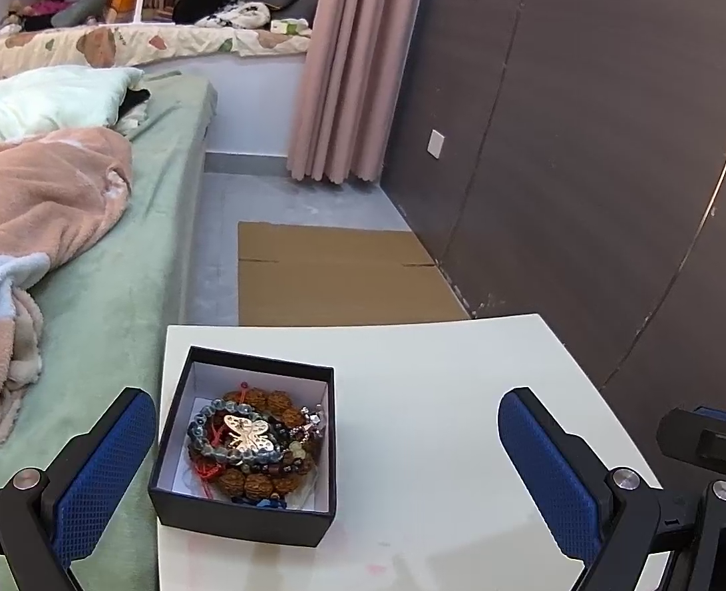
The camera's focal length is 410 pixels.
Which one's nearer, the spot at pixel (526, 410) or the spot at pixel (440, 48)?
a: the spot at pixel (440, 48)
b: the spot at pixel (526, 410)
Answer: b
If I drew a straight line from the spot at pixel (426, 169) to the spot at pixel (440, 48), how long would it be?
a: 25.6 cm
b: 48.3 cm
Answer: b
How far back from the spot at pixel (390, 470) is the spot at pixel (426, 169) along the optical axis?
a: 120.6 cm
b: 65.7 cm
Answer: a
